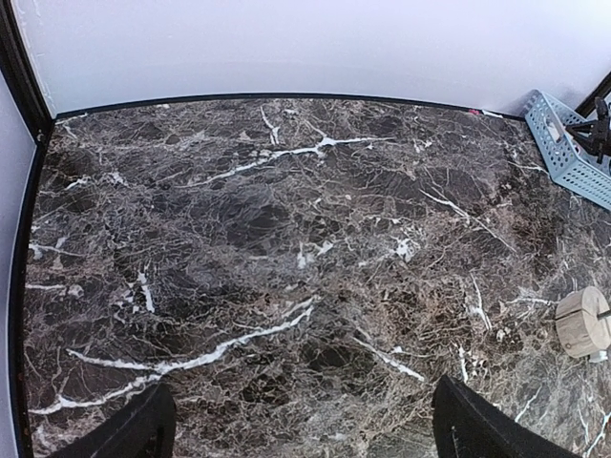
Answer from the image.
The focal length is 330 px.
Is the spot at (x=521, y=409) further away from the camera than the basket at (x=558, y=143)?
Nope
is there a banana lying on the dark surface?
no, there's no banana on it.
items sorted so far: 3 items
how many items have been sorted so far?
3 items have been sorted so far.
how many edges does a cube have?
a cube has 12 edges.
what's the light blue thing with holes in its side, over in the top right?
it's a plastic basket.
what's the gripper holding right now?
nothing
